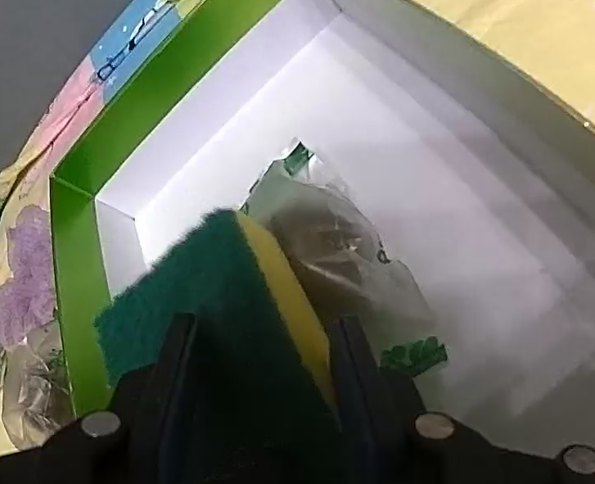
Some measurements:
### Can you tell how far the surface at (534, 20) is from the camera?
About 21.4 centimetres.

### Tell me how far into the scene the surface at (47, 56) sits, measured from the camera.
About 55.3 centimetres.

### What's the depth to the surface at (209, 139)?
About 31.6 centimetres.

### Find the distance between the surface at (172, 382) and the camera.
About 9.3 centimetres.

### Is the surface at (24, 334) nearer to the point the photo was taken from than the surface at (458, 48)? True or false?
False.

### Quick one: depth of the surface at (218, 37)?
About 27.2 centimetres.

### How far would I have to move to get from the surface at (24, 334) to the surface at (172, 382) in a straight line?
About 31.8 centimetres.

